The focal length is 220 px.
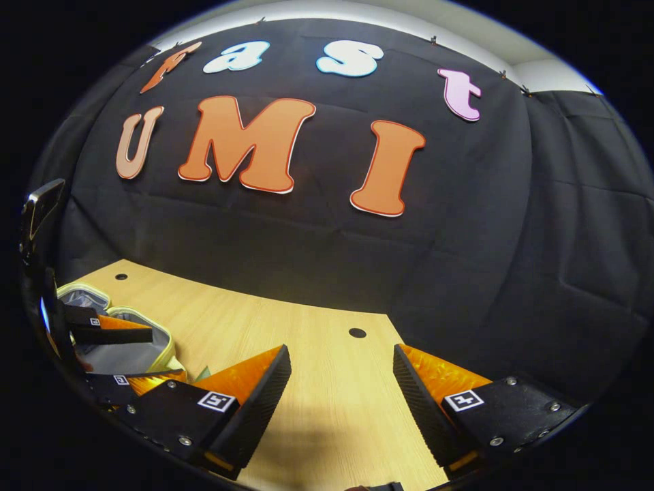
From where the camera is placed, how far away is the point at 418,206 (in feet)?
1.923

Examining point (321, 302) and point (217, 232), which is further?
point (321, 302)

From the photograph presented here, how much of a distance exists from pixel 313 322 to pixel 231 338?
0.245 meters

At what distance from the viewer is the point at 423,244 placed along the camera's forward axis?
2.049 ft

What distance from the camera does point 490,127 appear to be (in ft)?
1.611

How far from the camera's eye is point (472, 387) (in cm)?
6.7

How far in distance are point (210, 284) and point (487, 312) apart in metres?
1.021

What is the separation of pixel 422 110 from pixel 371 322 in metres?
0.775

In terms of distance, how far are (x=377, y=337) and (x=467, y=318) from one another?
436 millimetres

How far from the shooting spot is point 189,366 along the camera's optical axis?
31.2 cm

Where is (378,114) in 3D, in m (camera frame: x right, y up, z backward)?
(0.136, 0.418, -0.498)

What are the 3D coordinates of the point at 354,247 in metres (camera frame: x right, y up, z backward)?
(0.079, -0.008, -0.621)

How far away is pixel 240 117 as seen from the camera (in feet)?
1.572

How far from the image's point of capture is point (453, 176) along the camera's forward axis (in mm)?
557

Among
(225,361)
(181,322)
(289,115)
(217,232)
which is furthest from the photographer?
(217,232)

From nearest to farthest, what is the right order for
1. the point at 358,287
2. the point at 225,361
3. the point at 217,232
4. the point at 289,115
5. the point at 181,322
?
the point at 225,361 < the point at 181,322 < the point at 289,115 < the point at 217,232 < the point at 358,287

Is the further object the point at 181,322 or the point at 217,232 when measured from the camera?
the point at 217,232

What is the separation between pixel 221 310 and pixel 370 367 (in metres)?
0.434

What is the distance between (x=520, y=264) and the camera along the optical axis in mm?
541

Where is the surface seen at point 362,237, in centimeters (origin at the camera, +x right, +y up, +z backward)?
(9.9, 2.5, -61.1)

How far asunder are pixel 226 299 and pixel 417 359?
2.048 ft

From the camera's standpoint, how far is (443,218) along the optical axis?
1.966 feet
